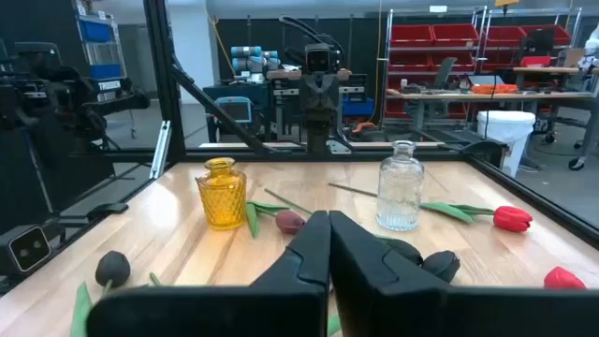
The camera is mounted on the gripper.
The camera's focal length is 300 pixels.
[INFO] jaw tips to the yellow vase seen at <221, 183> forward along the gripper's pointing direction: 12.0in
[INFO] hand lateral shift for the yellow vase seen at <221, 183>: 5.0in left
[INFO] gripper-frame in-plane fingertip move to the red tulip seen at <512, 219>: 11.5in right, 6.4in down
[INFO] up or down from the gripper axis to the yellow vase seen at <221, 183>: down
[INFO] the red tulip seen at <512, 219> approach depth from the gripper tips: 11.2in
